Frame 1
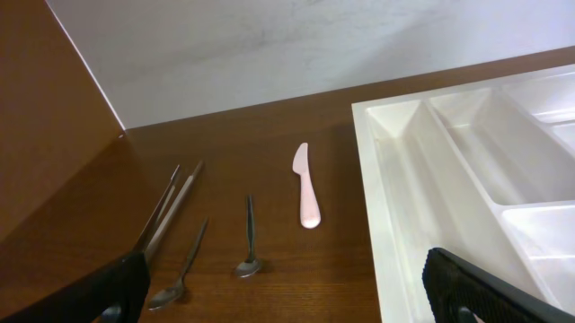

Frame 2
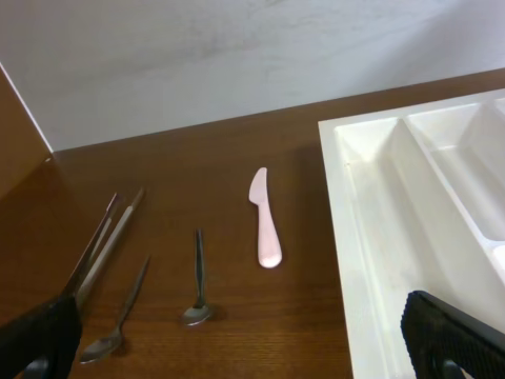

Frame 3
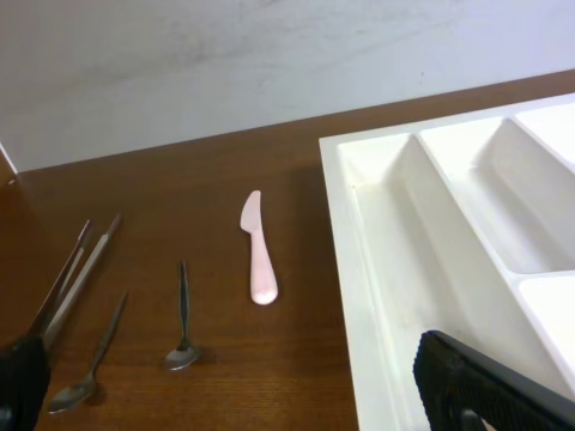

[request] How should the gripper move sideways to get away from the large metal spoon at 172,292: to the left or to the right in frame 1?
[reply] right
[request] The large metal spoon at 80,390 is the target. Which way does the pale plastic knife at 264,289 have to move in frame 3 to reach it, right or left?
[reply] left
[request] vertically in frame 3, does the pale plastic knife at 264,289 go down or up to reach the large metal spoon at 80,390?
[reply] down
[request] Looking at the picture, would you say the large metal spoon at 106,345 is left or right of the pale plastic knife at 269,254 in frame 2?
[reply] left
